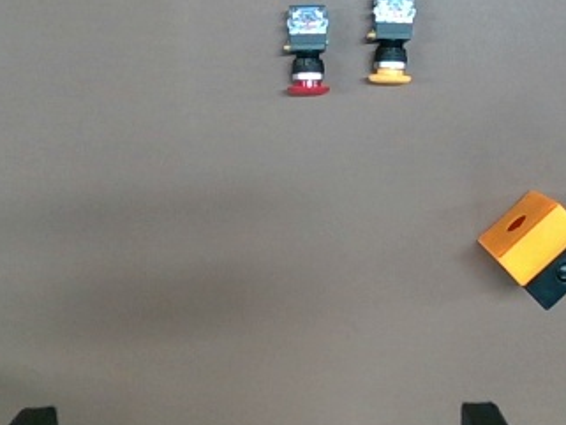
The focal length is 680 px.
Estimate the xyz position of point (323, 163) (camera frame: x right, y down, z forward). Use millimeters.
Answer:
(39, -47, 645)

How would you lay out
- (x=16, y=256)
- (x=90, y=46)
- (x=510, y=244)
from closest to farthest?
(x=510, y=244)
(x=90, y=46)
(x=16, y=256)

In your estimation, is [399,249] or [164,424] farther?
[164,424]

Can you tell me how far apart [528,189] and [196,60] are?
13.23 inches

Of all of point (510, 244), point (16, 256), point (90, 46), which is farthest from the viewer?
point (16, 256)

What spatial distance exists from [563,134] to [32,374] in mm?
568

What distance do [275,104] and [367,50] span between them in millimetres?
99

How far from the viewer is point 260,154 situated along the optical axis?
0.645 metres

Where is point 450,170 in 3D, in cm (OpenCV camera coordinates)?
(15.9, -4.1, 64.2)

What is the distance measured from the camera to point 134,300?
0.678 m

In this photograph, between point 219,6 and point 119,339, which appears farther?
point 119,339

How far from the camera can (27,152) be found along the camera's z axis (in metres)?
0.652

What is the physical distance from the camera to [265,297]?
2.211 feet

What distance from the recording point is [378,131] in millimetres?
636

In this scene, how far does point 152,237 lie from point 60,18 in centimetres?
22.1

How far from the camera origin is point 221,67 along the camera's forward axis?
2.062 ft

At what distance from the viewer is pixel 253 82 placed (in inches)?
24.82

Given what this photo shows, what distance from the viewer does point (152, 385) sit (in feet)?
2.285

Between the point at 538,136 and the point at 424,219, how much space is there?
0.133 m

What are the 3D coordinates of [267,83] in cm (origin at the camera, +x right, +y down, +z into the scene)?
(-1.5, -12.0, 63.0)

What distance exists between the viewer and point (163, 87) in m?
0.634

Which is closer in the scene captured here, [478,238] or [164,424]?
[478,238]

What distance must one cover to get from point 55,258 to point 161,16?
0.254 m
